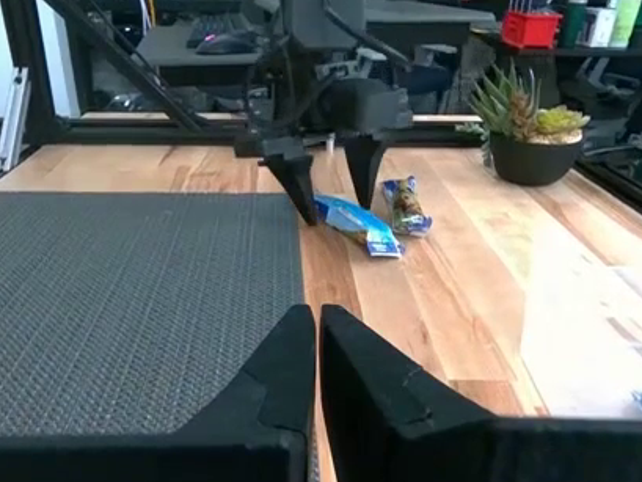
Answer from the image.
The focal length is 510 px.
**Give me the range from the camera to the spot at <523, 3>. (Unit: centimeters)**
239.4

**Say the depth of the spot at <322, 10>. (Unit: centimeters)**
38.7

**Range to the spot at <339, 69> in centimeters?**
44.7

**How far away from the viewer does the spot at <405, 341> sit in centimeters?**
35.4

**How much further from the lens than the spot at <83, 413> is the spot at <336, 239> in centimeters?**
20.5

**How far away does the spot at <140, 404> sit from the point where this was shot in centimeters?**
28.4

